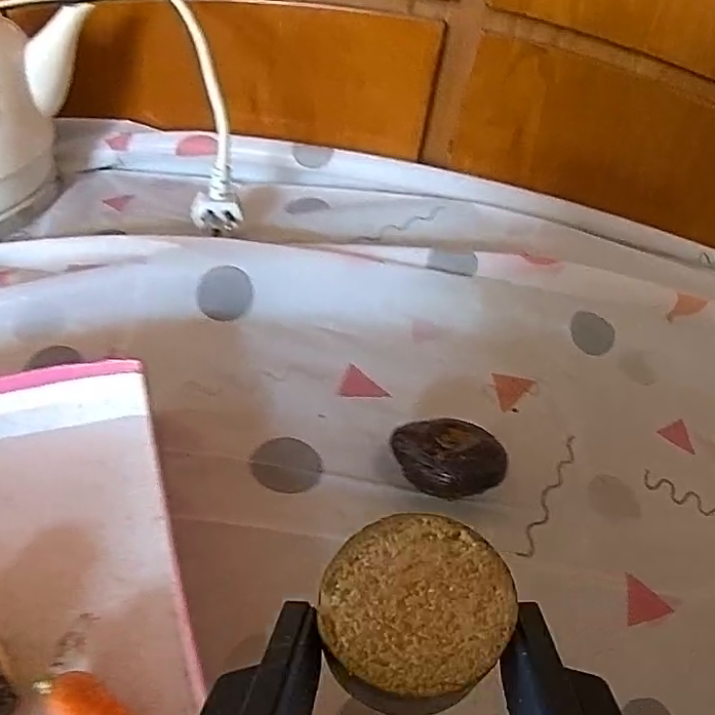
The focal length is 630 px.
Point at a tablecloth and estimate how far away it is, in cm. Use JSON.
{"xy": [619, 355], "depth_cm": 37.8}
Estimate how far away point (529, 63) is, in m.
0.396
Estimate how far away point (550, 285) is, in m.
0.378
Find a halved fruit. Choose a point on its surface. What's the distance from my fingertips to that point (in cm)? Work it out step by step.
Where the fingertips would meet: at (406, 617), depth ≈ 13.1 cm
Halved fruit: at (419, 622), depth ≈ 9.8 cm
Ahead = object depth - fingertip depth = 9.8 - 13.1 = -3.3 cm
Right of the fingertips ≈ 0.2 cm
Down from the fingertips ≈ -0.8 cm
Total distance = sqrt(ahead^2 + right^2 + down^2) = sqrt((-3.3)^2 + 0.2^2 + (-0.8)^2) = 3.4 cm
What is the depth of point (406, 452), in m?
0.262
